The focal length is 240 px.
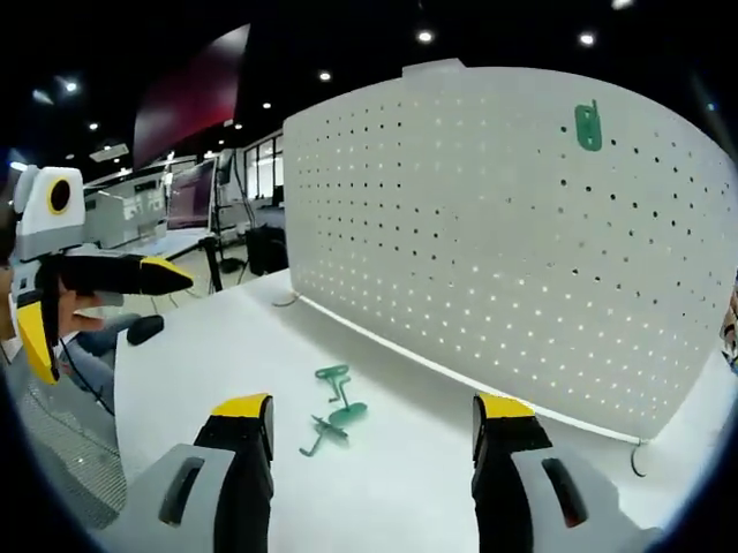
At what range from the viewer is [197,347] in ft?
1.069

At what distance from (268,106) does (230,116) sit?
4.647m

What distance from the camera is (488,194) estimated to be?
0.205 m

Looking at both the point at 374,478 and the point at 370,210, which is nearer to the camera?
the point at 374,478

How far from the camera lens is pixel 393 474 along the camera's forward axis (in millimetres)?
176

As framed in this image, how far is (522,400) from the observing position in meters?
0.236

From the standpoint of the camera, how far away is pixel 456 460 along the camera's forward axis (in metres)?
0.185

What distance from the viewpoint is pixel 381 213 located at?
0.973 ft

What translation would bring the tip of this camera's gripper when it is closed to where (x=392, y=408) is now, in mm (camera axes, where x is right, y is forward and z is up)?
(11, 127, -86)

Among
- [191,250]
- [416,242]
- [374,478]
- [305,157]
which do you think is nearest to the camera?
[374,478]

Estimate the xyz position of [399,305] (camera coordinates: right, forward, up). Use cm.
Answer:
(3.6, 32.4, -2.8)

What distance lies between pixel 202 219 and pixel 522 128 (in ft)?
2.648

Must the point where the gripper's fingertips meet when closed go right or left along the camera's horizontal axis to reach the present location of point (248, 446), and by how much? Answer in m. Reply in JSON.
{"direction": "left", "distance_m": 0.051}

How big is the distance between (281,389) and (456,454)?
217mm

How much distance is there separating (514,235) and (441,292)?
0.108 metres

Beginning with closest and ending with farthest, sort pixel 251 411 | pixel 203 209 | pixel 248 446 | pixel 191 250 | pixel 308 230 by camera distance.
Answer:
1. pixel 248 446
2. pixel 251 411
3. pixel 308 230
4. pixel 191 250
5. pixel 203 209

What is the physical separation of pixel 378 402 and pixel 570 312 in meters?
0.231

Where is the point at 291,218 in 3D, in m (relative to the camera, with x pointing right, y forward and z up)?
(-0.157, 0.438, 0.129)

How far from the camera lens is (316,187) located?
0.362m

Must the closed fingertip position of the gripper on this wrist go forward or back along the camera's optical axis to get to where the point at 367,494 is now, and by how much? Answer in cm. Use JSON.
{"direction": "forward", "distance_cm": 2.8}

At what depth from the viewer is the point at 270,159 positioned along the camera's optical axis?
4.776 metres

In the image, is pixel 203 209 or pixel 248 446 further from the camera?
pixel 203 209

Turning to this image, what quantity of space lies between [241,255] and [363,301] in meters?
3.650

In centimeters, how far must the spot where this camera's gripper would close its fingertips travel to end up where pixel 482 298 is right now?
16.2

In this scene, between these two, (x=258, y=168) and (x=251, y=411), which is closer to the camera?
(x=251, y=411)

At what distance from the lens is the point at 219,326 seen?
0.389 m

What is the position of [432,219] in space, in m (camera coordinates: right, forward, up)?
(0.065, 0.254, 0.072)
